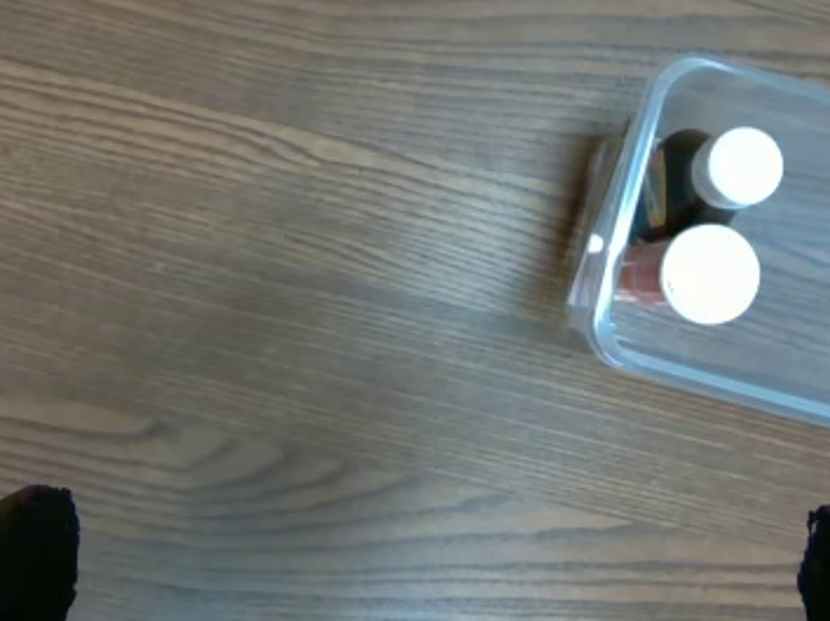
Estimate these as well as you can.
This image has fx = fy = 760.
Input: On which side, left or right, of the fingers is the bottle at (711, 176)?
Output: right
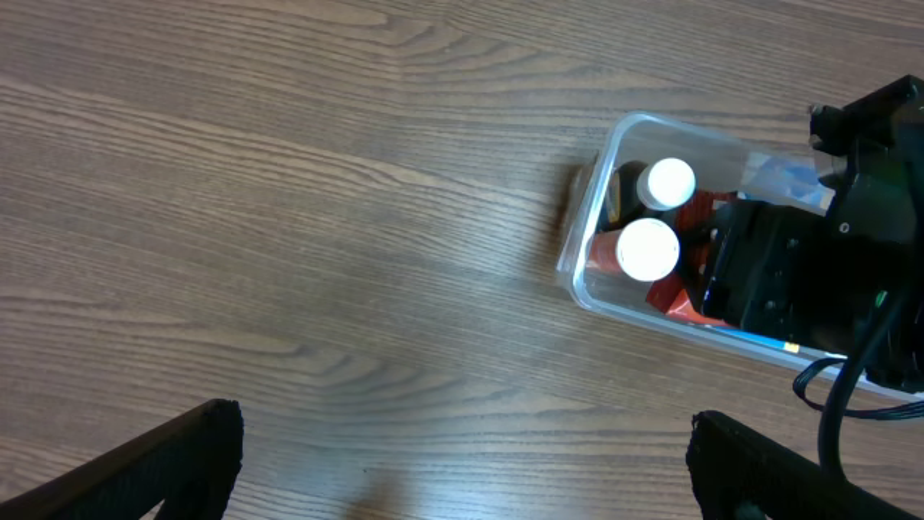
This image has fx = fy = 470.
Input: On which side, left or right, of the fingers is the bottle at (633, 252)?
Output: right
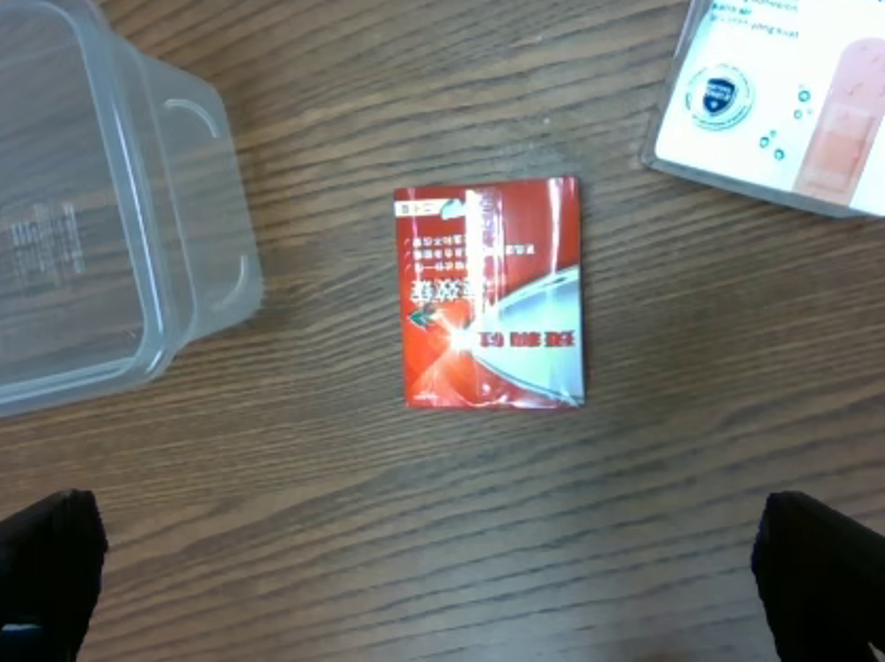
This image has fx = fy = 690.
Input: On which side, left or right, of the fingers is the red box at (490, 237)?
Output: right
